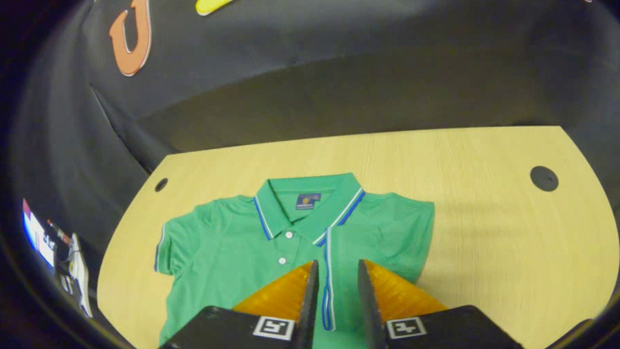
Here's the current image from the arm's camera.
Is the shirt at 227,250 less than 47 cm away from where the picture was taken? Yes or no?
yes
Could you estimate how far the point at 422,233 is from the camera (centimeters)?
22
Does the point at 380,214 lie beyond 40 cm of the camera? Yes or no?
no
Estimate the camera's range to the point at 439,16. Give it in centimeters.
16
